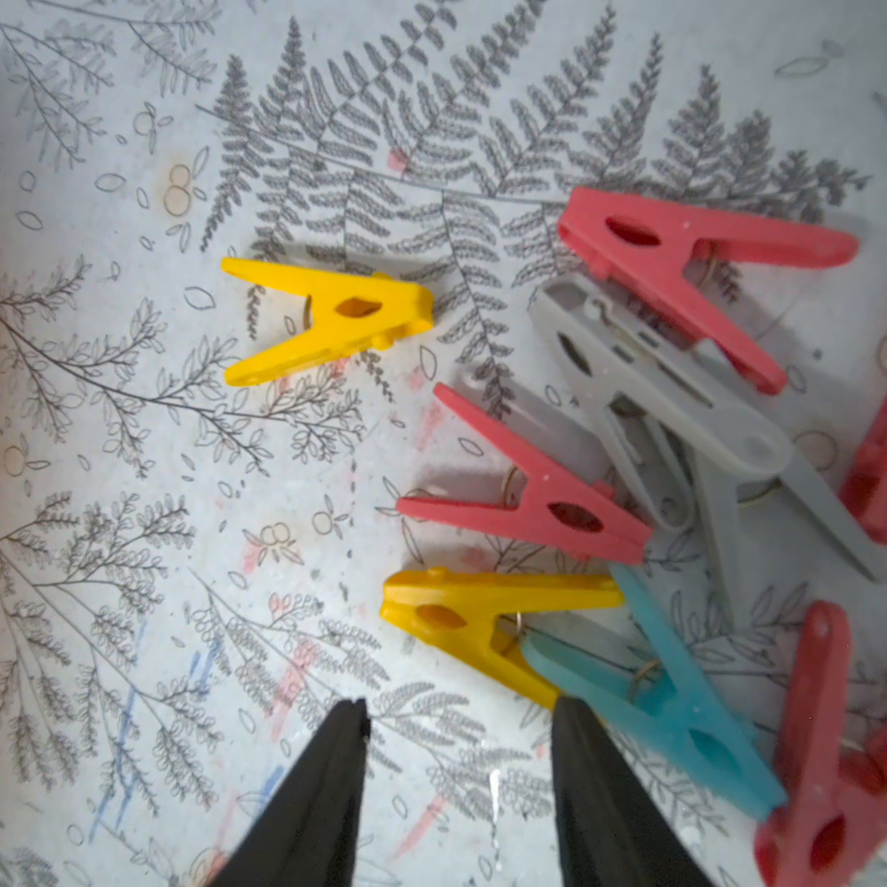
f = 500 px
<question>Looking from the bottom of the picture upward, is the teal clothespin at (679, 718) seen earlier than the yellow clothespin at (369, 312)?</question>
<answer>yes</answer>
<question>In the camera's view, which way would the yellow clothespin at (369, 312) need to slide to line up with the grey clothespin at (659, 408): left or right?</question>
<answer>right</answer>
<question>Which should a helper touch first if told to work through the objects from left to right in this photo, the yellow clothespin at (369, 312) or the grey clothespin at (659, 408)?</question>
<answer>the yellow clothespin</answer>
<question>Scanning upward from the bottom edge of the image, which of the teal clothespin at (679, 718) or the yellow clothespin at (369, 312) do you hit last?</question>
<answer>the yellow clothespin</answer>
